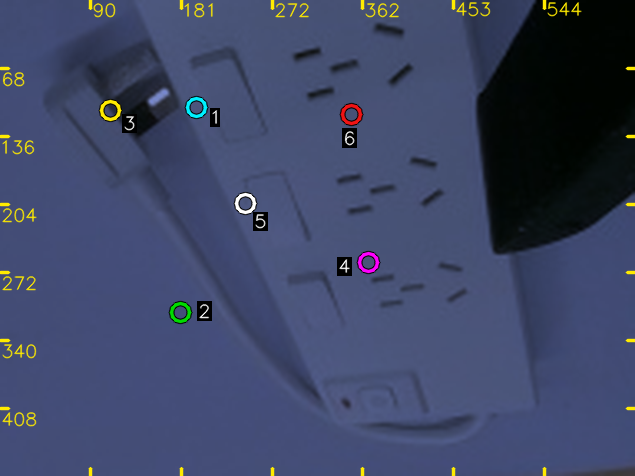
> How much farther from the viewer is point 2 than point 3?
about 9.8 cm
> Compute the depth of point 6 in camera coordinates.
about 21.6 cm
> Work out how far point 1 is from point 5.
about 3.8 cm
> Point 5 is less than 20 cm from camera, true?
no
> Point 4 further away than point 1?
yes
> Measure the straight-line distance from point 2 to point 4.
about 10.4 cm
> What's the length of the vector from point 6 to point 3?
about 7.4 cm
